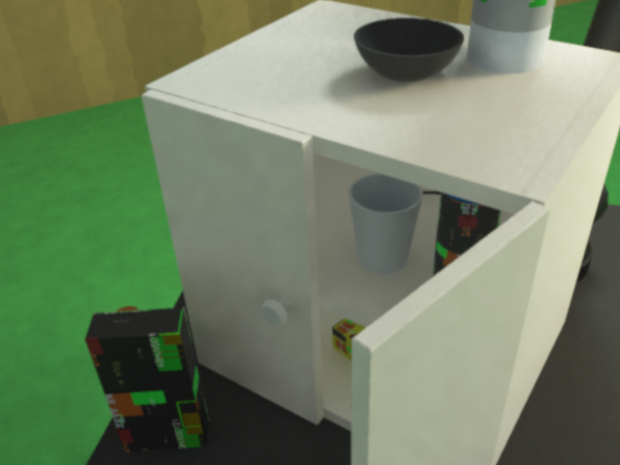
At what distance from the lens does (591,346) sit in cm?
81.6

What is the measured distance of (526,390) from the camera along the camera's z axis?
0.72 metres

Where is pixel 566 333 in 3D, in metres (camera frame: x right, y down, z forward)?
(0.341, 0.135, 0.836)

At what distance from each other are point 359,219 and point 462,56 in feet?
0.66

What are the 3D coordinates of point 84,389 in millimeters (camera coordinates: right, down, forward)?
(-609, 426, 1749)

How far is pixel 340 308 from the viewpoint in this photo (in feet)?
2.05

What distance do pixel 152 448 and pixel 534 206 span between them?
1.670ft

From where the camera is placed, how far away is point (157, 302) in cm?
201.6

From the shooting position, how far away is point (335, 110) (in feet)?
1.84

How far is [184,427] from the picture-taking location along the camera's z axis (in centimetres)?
70.0

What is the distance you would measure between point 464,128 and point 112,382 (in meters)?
0.42

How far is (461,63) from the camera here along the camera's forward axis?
0.64 meters

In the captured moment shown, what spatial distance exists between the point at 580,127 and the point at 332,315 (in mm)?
437

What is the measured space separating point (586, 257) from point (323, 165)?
0.41m

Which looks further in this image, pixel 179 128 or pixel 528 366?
pixel 528 366

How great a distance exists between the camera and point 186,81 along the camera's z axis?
622mm

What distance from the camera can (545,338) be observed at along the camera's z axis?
2.354 feet

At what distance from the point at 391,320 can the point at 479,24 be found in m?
0.37

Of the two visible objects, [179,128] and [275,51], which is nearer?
[179,128]

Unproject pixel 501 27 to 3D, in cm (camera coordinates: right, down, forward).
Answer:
(17.8, -19.0, 58.9)
